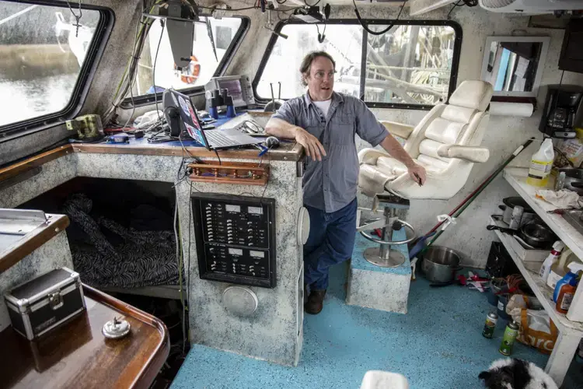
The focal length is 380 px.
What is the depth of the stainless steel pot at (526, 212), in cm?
329.1
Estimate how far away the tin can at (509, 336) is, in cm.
252.0
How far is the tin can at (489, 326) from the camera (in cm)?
269.5
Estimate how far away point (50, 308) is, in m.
1.233
